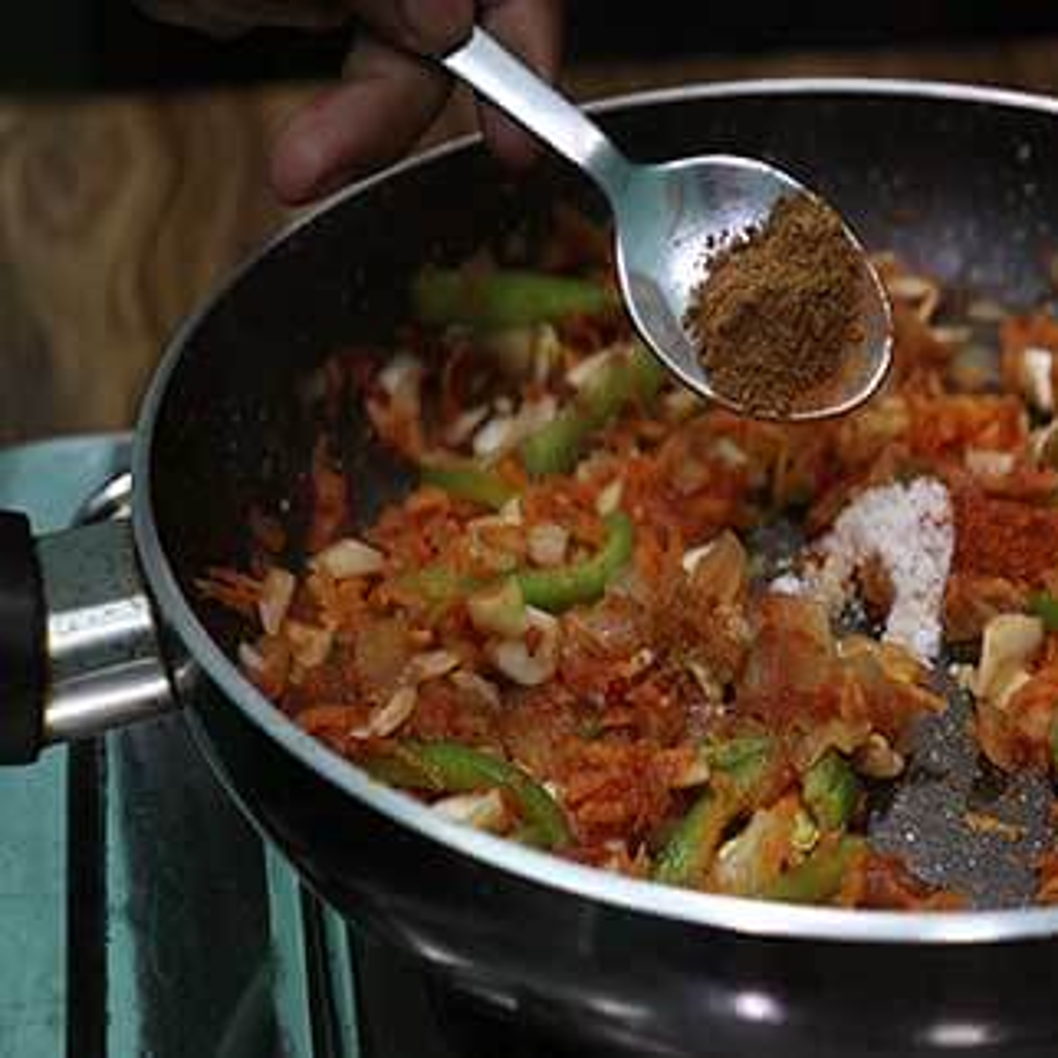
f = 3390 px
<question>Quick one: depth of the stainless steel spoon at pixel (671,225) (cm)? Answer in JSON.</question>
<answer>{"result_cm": 60.5}</answer>
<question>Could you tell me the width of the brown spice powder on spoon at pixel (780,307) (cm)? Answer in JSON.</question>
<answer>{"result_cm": 2.9}</answer>
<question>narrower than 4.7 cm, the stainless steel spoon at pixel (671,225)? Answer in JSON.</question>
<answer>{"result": true}</answer>
